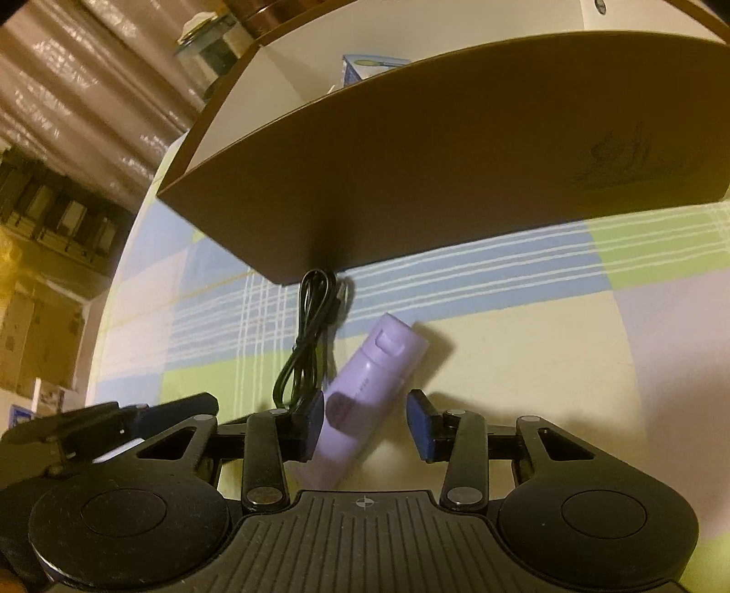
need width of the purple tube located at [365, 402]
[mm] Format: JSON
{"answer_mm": 33}
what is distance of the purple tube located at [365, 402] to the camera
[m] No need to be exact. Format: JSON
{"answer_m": 0.16}
